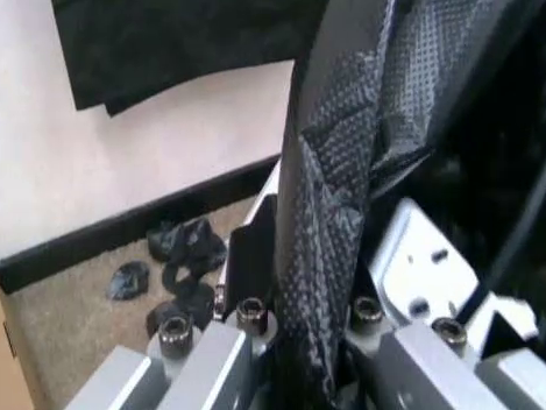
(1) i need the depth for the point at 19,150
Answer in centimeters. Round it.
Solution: I'd estimate 46 centimeters.
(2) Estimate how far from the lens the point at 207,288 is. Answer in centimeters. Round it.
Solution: Depth: 58 centimeters.
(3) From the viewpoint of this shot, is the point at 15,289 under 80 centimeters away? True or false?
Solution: true
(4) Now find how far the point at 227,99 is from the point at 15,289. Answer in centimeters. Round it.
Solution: Looks like 40 centimeters.
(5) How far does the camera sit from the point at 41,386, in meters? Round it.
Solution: About 0.48 meters.
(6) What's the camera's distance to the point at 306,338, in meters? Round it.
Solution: Its depth is about 0.09 meters.
